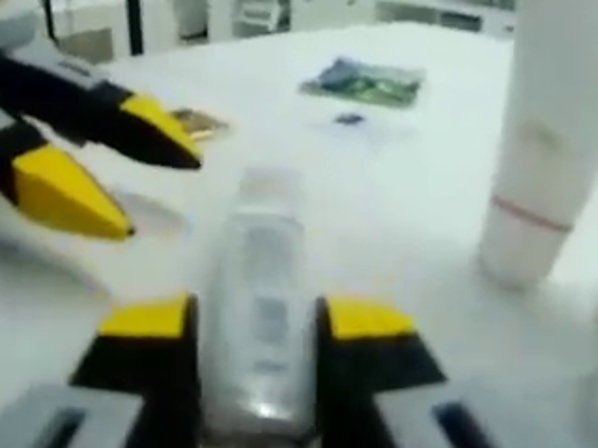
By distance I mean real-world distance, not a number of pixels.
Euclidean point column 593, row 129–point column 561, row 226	3.9 centimetres
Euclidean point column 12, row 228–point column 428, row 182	24.0 centimetres
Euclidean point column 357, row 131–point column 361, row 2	263.7 centimetres
